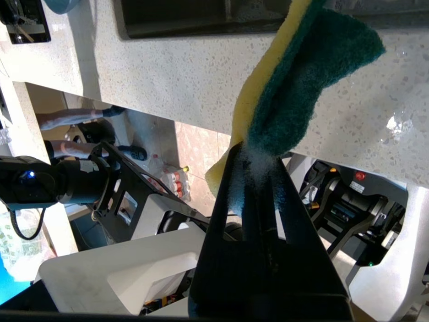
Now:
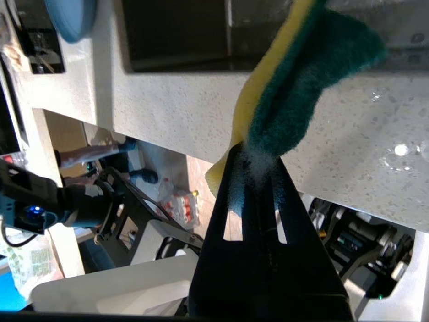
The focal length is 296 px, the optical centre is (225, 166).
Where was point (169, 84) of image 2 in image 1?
[172, 50]
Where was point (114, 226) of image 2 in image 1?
[111, 202]
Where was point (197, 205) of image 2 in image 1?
[187, 181]
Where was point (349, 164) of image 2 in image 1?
[373, 128]
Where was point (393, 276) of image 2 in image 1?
[384, 244]
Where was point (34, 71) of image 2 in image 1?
[13, 41]
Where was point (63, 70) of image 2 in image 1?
[48, 39]
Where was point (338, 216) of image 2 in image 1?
[331, 188]
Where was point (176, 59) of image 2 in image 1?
[174, 25]
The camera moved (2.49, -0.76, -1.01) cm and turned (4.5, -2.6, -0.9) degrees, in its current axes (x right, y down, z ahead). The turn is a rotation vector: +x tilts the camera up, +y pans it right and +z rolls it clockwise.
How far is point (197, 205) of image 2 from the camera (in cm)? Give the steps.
Same point in image 1: (187, 181)
Lens distortion: small
Without the rotation = (187, 181) rotated by (-4.5, 2.6, 0.9) degrees = (200, 204)
Parallax in x = 200 - 197 = 3 px, too small to triangulate
Depth by eye ≈ 205.1 cm
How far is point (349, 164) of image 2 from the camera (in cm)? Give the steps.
Same point in image 1: (373, 128)
Lens distortion: small
Without the rotation = (373, 128) rotated by (-4.5, 2.6, 0.9) degrees = (390, 153)
Parallax in x = 390 - 349 = 41 px
Pixels from centre = 390 - 225 = 165 px
Depth = (focal length × move right - pixels from centre × move ahead) / parallax = (296 × 2.49 - 165 × (-1.01)) / 41 = (737.04 - (-166.65)) / 41 = 903.69 / 41 = 22.0 cm
